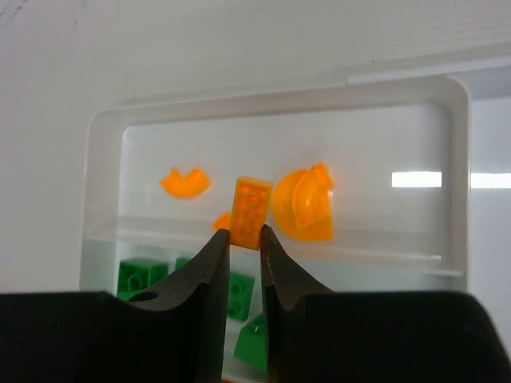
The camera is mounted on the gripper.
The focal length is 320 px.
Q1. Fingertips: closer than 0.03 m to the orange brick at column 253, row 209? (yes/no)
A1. yes

